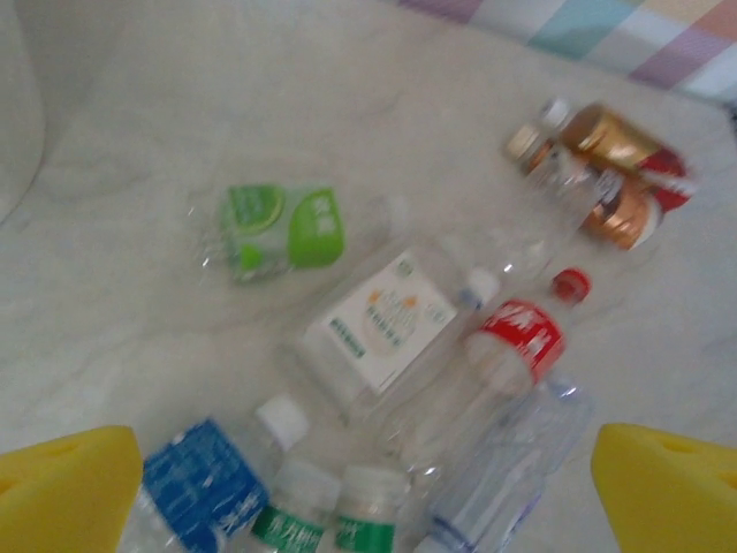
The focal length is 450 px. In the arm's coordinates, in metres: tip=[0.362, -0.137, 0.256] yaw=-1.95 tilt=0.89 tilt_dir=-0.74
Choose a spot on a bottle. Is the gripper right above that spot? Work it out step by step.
Bottle: pixel (209, 478)
Where the gripper would land: (235, 449)
Gap right in the picture ≈ -0.013 m
Gap up in the picture ≈ -0.014 m
Picture right, in the arm's axes = (cos(yaw), sin(yaw)) = (cos(-1.95), sin(-1.95)) = (-0.370, -0.929)
Picture up, in the arm's axes = (-sin(yaw), cos(yaw)) = (0.929, -0.370)
Move = gap right · picture right + gap up · picture up = -0.013 · (-0.370, -0.929) + (-0.014) · (0.929, -0.370) = (-0.008, 0.017) m
Goal = tip + move = (0.362, -0.137) + (-0.008, 0.017) = (0.354, -0.120) m
Distance to move = √((-0.008)² + 0.017²) = 0.019 m
Lined up (within 0.02 m)? 0.019 < 0.02, so yes
